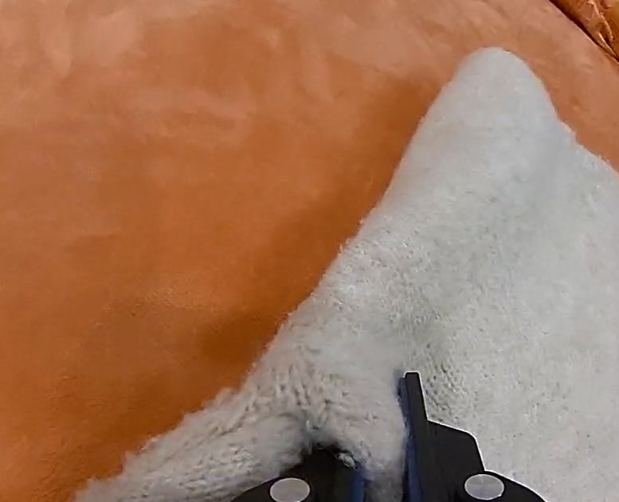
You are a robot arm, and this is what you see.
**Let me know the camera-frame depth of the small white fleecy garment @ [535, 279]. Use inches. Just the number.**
6.0

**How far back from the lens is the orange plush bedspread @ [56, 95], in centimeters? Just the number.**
13.0

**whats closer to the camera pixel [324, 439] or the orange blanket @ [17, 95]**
pixel [324, 439]

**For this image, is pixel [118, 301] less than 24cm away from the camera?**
yep

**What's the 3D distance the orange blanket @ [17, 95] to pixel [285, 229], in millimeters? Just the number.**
92

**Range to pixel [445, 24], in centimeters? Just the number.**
29.3

